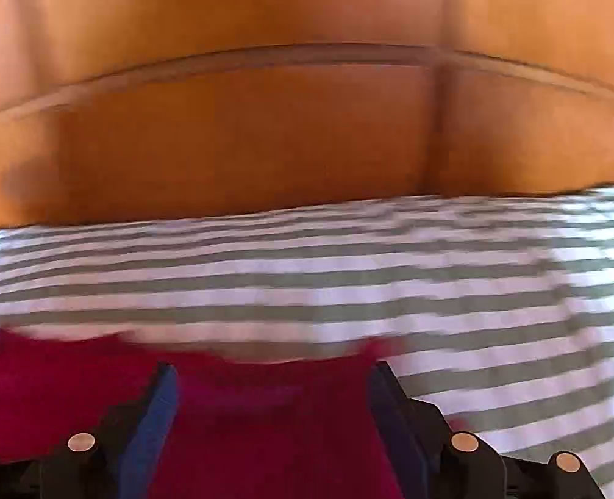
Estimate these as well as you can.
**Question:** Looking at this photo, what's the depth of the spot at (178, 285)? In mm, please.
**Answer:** 259 millimetres

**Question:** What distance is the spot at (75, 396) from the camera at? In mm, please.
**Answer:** 179 millimetres

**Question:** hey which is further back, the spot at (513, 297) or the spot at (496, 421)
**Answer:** the spot at (513, 297)

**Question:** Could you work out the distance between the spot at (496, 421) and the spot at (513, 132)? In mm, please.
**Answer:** 321 millimetres

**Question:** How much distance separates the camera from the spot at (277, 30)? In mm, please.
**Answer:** 294 millimetres

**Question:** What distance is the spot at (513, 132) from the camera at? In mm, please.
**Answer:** 368 millimetres

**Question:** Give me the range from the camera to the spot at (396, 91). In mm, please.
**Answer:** 339 millimetres

